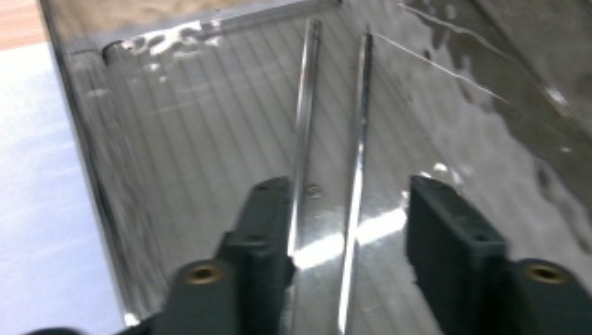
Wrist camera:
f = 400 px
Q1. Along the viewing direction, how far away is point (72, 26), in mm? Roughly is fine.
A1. 181

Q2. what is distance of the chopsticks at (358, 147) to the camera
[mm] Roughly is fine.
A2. 209

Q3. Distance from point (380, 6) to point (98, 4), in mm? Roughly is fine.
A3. 167

